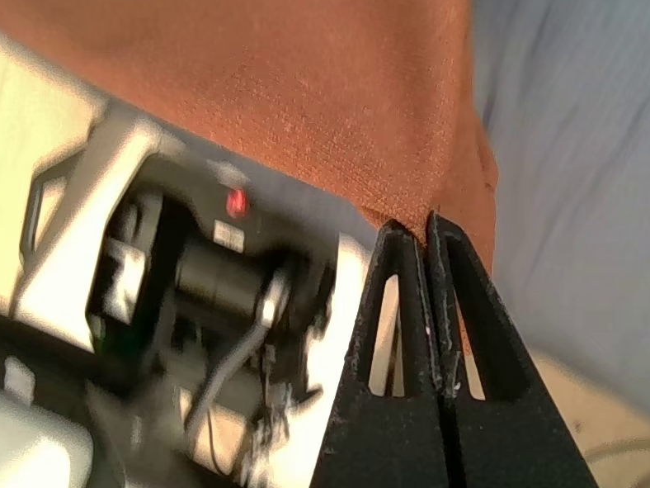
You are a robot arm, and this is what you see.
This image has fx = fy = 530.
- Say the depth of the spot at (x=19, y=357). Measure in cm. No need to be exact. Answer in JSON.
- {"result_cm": 39}
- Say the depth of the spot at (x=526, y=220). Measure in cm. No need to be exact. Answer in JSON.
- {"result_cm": 25}
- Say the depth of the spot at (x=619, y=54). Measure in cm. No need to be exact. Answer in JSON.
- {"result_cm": 22}
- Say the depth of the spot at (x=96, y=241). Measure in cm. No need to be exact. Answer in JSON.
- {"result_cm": 81}
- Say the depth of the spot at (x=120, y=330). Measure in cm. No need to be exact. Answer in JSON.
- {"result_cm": 88}
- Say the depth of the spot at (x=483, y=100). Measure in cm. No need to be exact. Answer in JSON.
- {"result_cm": 24}
